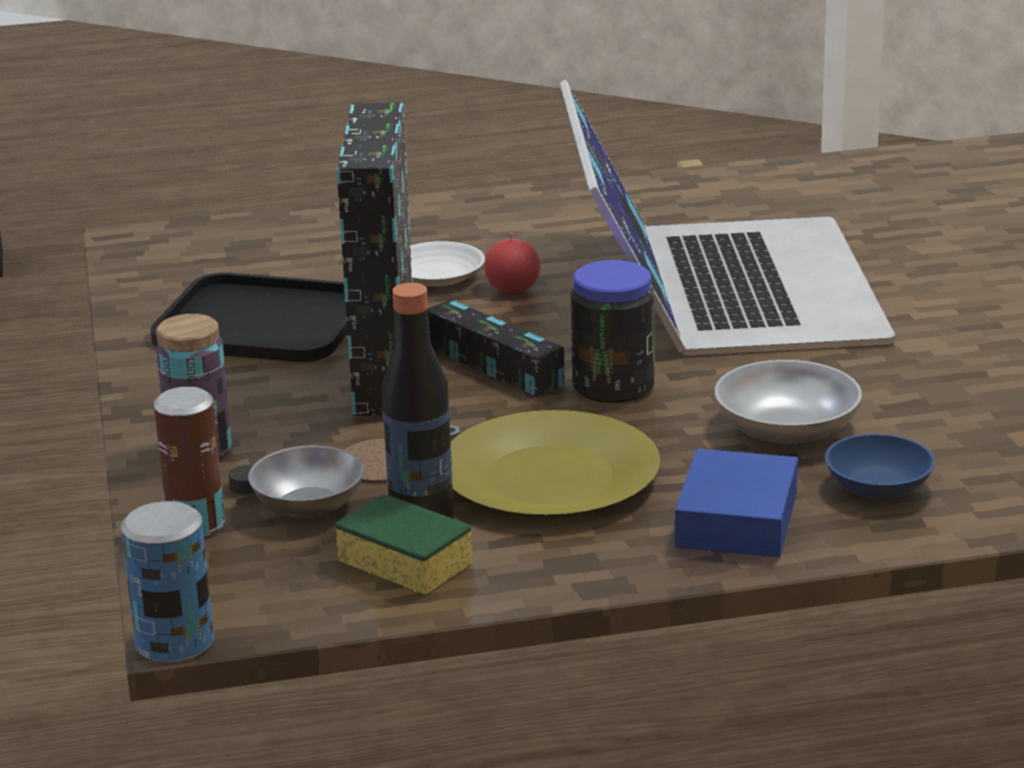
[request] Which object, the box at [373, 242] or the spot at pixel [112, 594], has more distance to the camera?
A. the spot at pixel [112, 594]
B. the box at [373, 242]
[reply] A
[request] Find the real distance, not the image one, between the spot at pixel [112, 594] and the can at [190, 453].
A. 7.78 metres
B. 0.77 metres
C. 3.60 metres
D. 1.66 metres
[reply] D
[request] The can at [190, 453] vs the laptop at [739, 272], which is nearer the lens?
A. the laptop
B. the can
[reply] B
